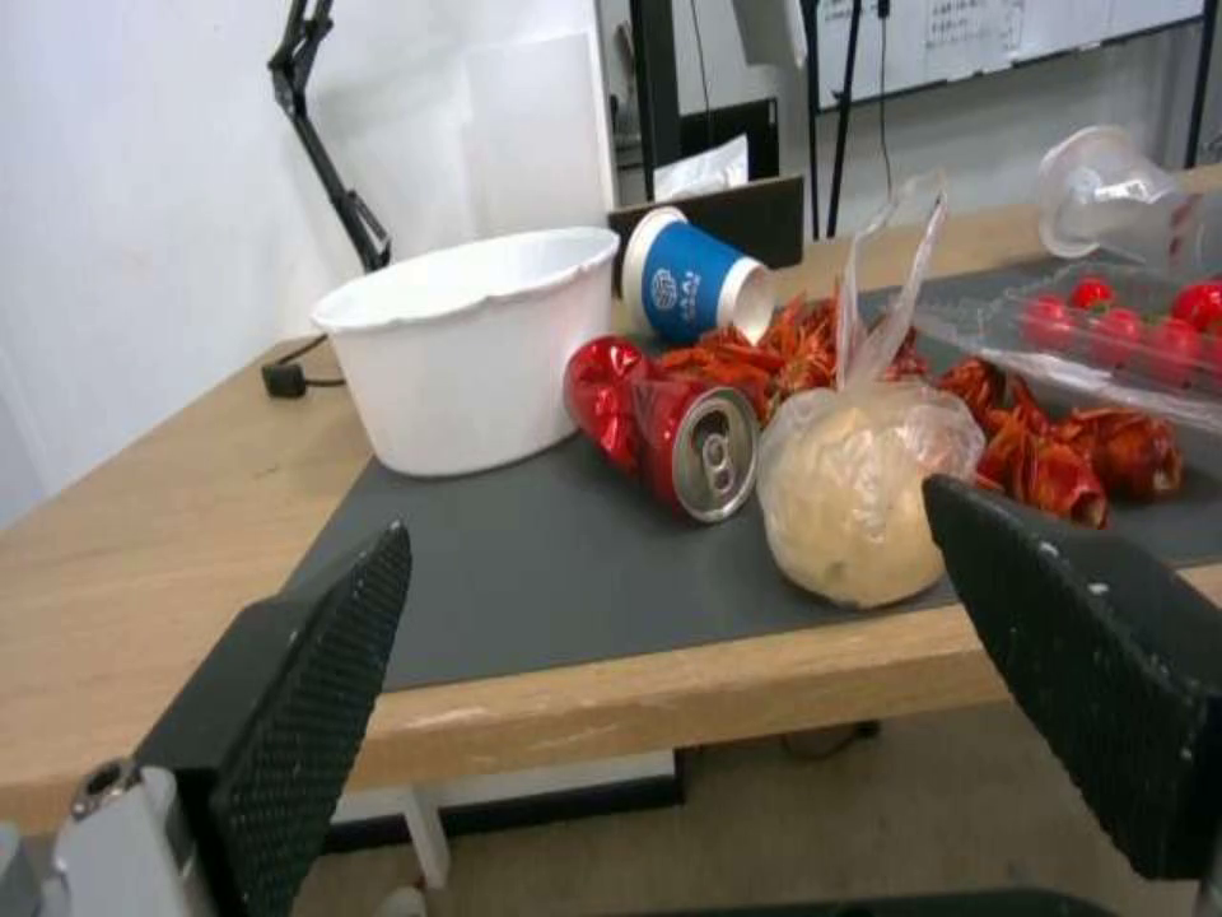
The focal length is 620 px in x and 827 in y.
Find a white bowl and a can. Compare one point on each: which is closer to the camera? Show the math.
White bowl: at (456, 341), depth ~ 37.2 cm
Can: at (681, 434), depth ~ 30.4 cm
Depths: 30.4 < 37.2
Closer to the camera: can
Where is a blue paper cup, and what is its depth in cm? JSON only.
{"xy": [689, 284], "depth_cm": 51.3}
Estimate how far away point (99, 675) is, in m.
0.315
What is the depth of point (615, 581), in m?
0.293
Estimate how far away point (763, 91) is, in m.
2.605
